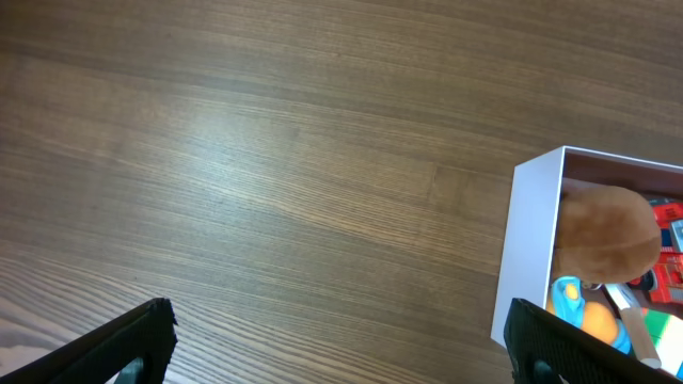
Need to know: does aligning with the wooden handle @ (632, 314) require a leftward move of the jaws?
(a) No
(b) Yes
a
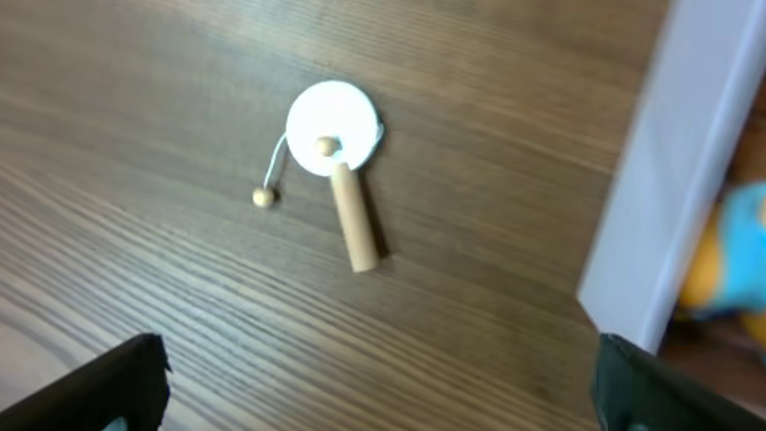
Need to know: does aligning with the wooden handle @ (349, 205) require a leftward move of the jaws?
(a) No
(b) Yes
b
